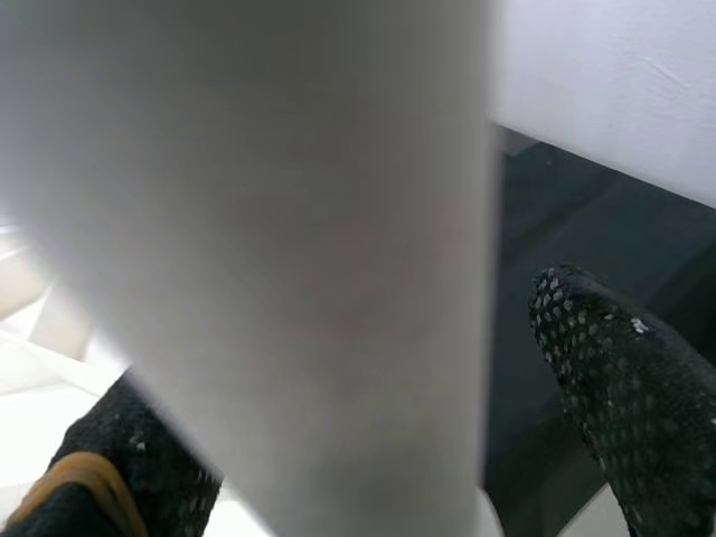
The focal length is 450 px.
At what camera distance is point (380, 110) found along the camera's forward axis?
0.05 metres

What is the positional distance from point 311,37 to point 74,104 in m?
0.04

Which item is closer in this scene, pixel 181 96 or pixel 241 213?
pixel 241 213

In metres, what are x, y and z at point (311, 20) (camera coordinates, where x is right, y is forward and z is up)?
(-0.006, 0.061, 0.033)

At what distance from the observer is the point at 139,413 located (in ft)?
0.20

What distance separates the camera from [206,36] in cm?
6.1

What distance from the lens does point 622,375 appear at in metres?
0.07

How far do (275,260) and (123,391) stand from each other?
0.119 feet

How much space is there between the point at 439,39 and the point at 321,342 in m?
0.06

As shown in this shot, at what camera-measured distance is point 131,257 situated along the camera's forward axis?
7.0 centimetres

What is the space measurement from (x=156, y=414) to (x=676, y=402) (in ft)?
0.23

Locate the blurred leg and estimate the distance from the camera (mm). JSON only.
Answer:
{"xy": [280, 258], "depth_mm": 44}

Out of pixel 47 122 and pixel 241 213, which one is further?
pixel 47 122

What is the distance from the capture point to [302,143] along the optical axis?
65mm

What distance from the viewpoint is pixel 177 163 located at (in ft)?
0.21

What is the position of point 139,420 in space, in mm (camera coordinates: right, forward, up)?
(-29, 60, -21)

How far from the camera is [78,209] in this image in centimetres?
7.4
